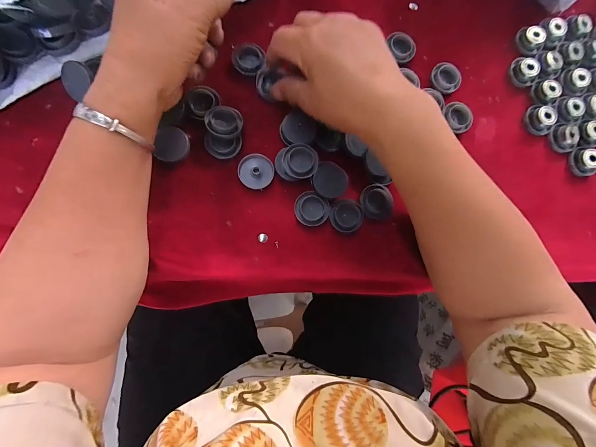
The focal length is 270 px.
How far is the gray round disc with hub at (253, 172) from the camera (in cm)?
26.1
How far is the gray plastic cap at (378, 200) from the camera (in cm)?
27.1
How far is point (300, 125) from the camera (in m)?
0.262
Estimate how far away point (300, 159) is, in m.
0.255
